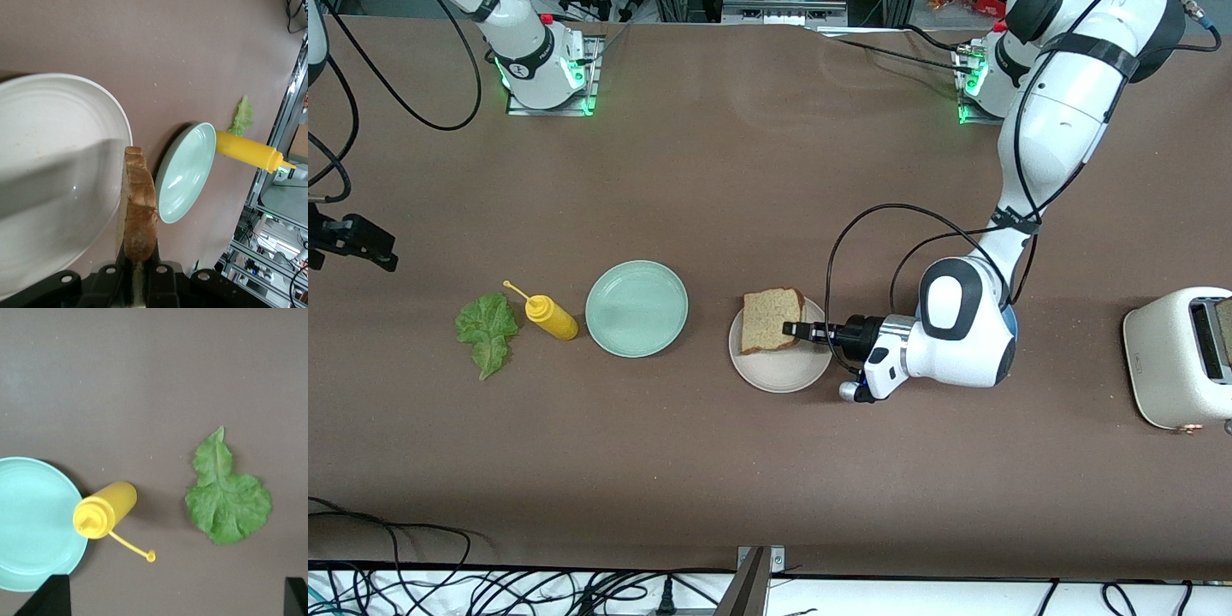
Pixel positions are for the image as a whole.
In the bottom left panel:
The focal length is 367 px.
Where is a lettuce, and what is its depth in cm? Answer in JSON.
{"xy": [228, 497], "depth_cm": 53.6}
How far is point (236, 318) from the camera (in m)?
0.524
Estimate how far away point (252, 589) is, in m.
0.555
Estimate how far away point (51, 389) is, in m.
0.533
